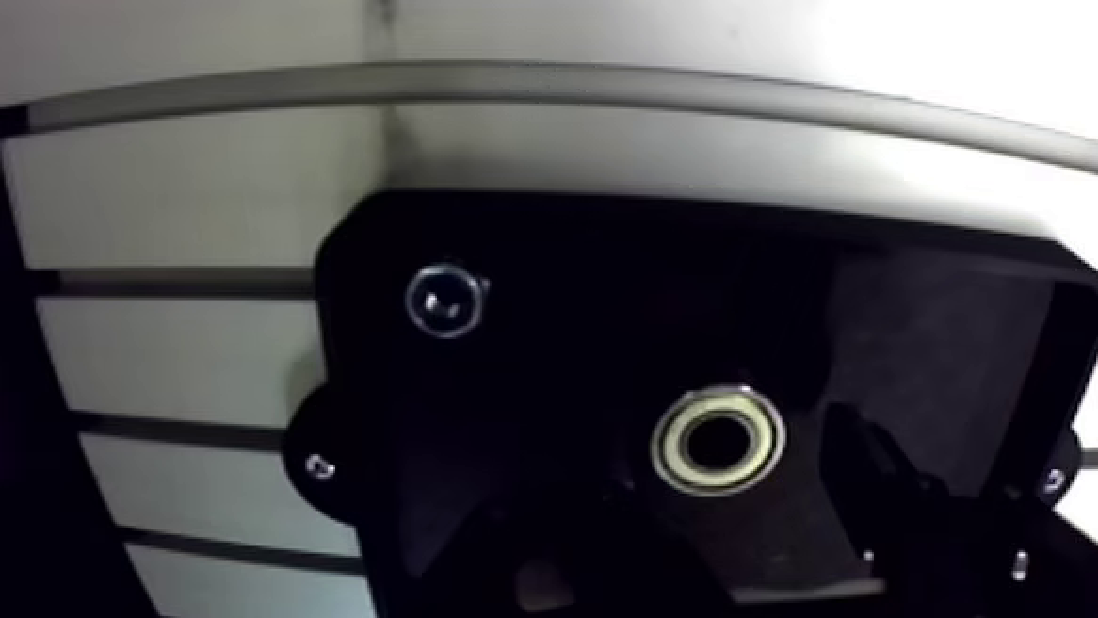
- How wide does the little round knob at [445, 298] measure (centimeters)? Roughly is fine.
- 2 cm.
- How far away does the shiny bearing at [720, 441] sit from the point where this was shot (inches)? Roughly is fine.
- 7 in.
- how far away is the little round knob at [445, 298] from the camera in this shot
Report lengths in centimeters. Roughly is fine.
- 16 cm.
